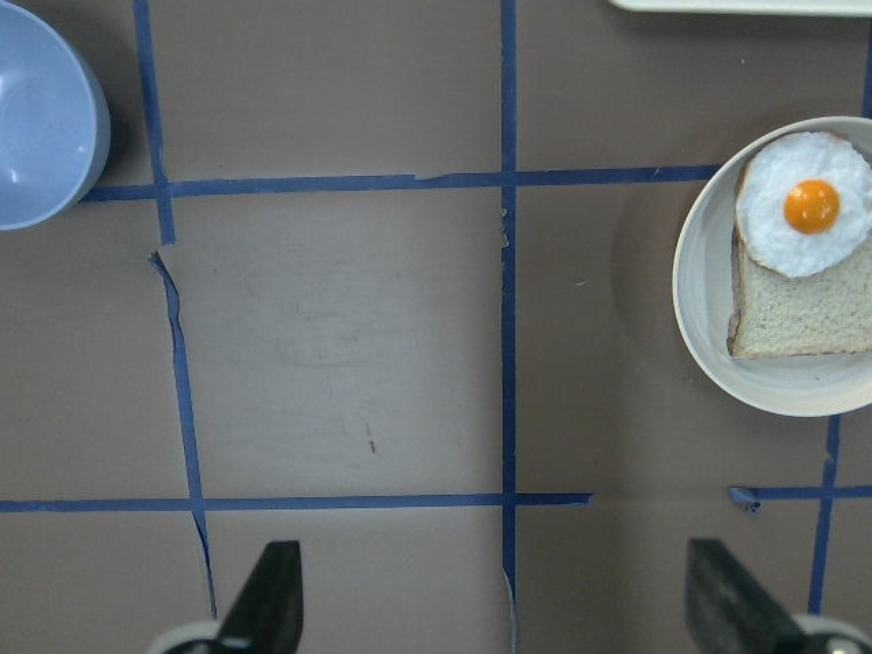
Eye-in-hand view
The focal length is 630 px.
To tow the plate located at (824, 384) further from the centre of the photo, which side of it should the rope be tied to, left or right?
Right

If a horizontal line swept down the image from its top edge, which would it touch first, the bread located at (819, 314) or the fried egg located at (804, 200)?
The fried egg

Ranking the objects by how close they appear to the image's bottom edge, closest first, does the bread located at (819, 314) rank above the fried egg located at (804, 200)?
Yes

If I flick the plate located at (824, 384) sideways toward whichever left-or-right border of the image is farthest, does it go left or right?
Left

